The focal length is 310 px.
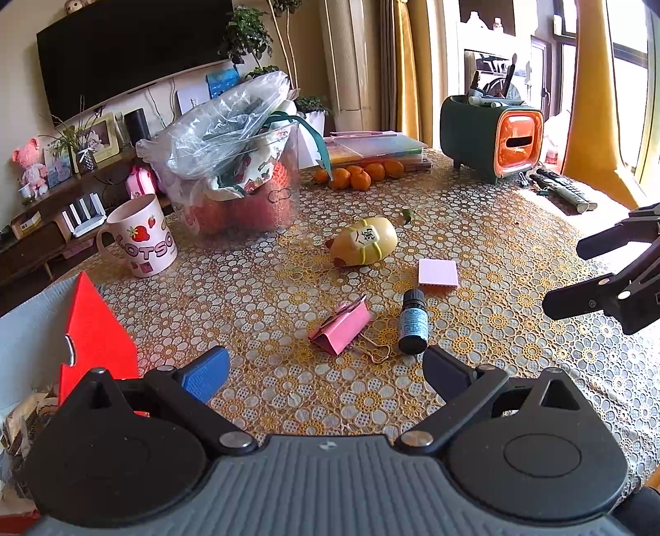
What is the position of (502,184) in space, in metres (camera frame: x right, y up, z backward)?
(0.323, 0.167, -0.485)

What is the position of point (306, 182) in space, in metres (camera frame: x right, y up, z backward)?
(-0.036, 0.170, -0.551)

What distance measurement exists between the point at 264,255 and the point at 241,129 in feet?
0.552

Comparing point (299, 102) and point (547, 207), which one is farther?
point (299, 102)

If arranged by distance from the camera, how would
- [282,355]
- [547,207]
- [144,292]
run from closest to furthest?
[282,355], [144,292], [547,207]

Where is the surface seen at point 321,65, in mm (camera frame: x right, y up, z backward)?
(-31, 1237, -1524)

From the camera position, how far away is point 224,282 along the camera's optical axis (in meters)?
0.350

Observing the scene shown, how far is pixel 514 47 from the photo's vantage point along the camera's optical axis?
141.1 centimetres

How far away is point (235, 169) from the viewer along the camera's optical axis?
36.8 cm

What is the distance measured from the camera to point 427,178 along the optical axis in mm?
518

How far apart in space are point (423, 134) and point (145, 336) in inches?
67.76

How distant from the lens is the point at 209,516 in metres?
0.037

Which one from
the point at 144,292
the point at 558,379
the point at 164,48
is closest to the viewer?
the point at 558,379

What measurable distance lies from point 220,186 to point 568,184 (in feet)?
1.997

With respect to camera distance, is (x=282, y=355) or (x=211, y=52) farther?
(x=211, y=52)

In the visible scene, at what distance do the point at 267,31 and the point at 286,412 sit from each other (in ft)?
6.006

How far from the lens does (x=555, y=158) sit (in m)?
1.937

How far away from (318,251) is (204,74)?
5.654 feet

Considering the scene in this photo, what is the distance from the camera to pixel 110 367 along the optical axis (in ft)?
0.638

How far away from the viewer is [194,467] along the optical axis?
4.8 centimetres

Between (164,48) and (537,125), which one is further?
(164,48)

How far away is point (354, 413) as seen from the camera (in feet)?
0.690

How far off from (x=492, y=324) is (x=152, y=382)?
272 mm
